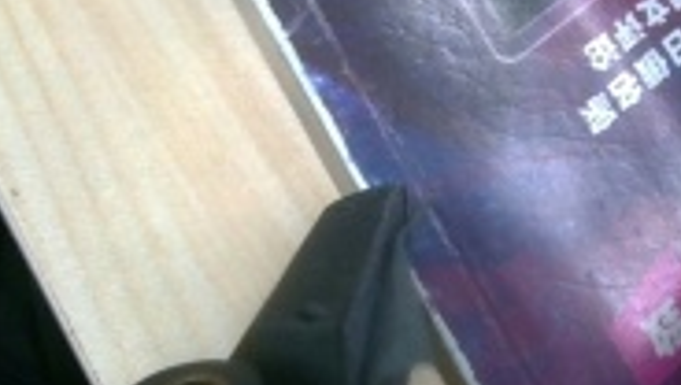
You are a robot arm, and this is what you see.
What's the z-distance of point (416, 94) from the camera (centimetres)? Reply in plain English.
The camera is separated from point (416, 94) by 10.0 centimetres.
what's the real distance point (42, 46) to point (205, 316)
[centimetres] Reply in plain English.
The actual distance between point (42, 46) and point (205, 316) is close to 4.7 centimetres.
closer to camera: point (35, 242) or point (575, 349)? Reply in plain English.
Between point (575, 349) and point (35, 242), the nearer to the camera turns out to be point (575, 349).
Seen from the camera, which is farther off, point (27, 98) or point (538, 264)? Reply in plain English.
Between point (27, 98) and point (538, 264), the more distant from the lens is point (27, 98).
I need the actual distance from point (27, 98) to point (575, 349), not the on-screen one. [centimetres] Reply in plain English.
The 3D distance between point (27, 98) and point (575, 349) comes to 8.5 centimetres.
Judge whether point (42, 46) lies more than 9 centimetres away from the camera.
yep
